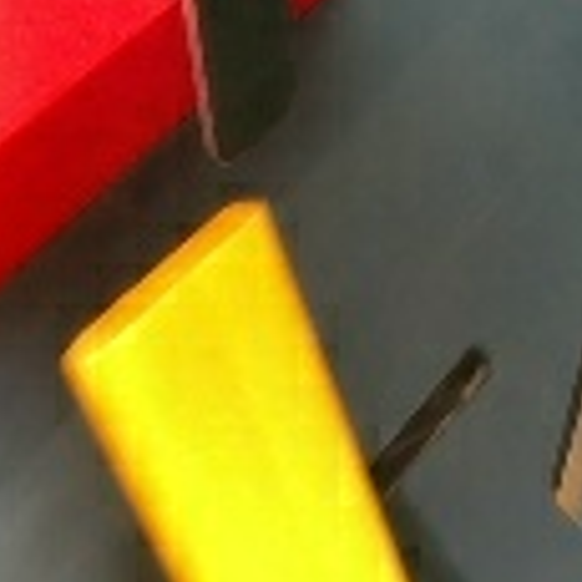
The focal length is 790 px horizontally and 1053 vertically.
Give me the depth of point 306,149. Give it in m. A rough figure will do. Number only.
0.28
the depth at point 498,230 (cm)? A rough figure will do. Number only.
28
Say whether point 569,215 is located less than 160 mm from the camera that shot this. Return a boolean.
false
